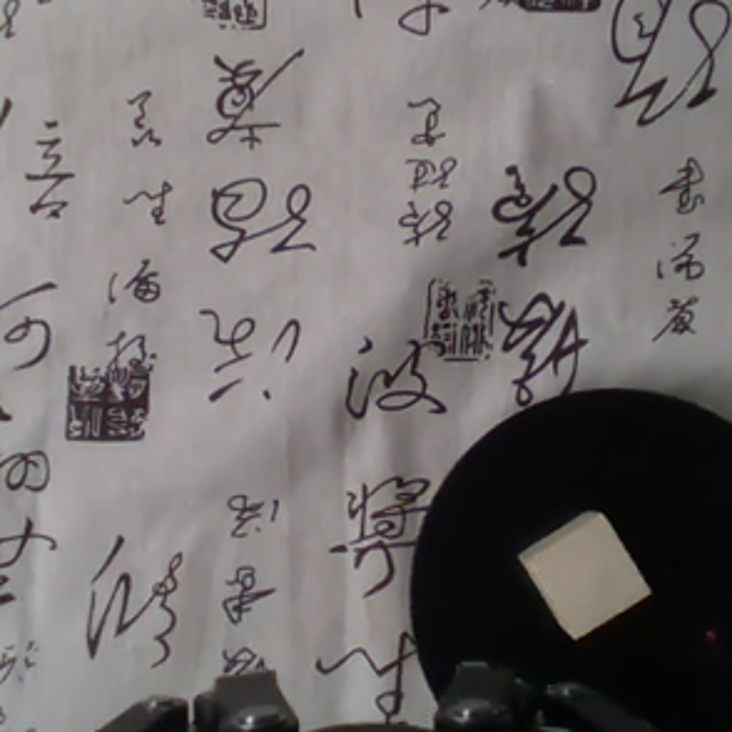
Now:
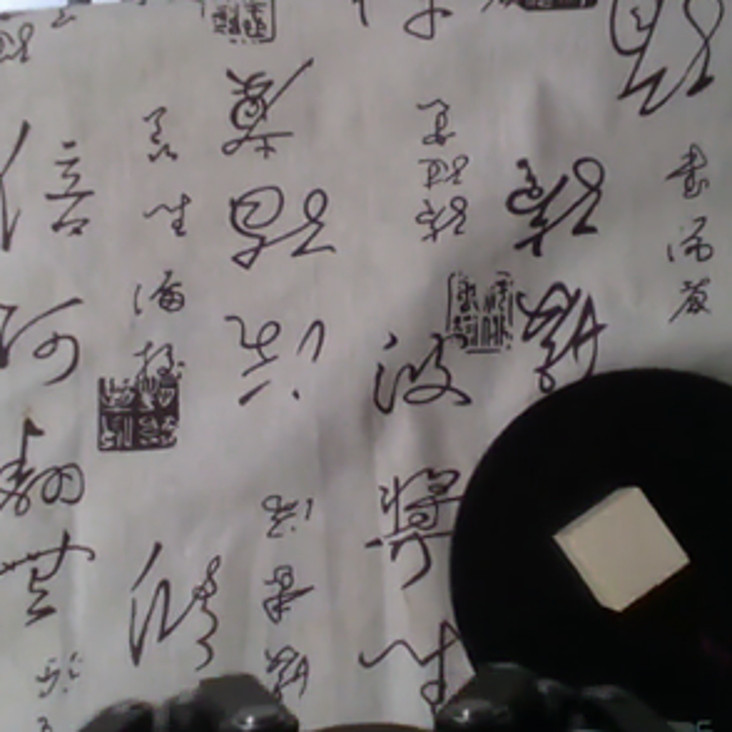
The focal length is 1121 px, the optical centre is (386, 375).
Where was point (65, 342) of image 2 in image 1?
[37, 327]
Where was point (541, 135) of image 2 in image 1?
[533, 141]
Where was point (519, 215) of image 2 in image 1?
[505, 223]
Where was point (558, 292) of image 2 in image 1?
[542, 304]
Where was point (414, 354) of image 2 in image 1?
[389, 360]
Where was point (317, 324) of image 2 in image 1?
[293, 324]
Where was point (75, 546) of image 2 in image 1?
[38, 534]
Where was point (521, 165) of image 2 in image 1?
[510, 171]
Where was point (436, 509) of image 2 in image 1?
[403, 518]
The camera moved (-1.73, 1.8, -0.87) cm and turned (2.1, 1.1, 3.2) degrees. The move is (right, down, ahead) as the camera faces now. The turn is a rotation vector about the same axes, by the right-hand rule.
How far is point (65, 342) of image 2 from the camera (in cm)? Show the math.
Match in image 1: (37, 327)
Lens distortion: small
With the camera's turn undone = (37, 327) rotated by (-2.1, -1.1, -3.2) degrees = (12, 388)
Disparity in x = 12 − 65 = -53 px
Pixels from centre = 12 − 386 = -374 px
Depth = (focal length × move right − pixels from centre × move ahead) ÷ disparity = (1121 × (-1.73) − (-374) × (-0.87)) ÷ (-53) = (-1939.33 − 325.38) ÷ (-53) = -2264.71 ÷ (-53) = 42.7 cm
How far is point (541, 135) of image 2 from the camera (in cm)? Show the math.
Match in image 1: (533, 141)
Lens distortion: small
With the camera's turn undone = (533, 141) rotated by (-2.1, -1.1, -3.2) degrees = (498, 177)
Disparity in x = 498 − 541 = -43 px
Pixels from centre = 498 − 386 = 112 px
Depth = (focal length × move right − pixels from centre × move ahead) ÷ disparity = (1121 × (-1.73) − 112 × (-0.87)) ÷ (-43) = (-1939.33 − (-97.44)) ÷ (-43) = -1841.89 ÷ (-43) = 42.8 cm
